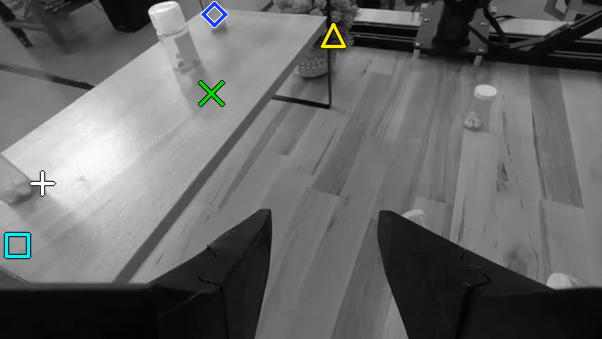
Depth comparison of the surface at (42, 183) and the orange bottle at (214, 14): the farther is the orange bottle at (214, 14).
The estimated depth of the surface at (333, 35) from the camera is 0.495 meters.
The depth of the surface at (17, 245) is 0.206 meters.
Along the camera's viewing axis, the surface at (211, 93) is 0.303 meters out.
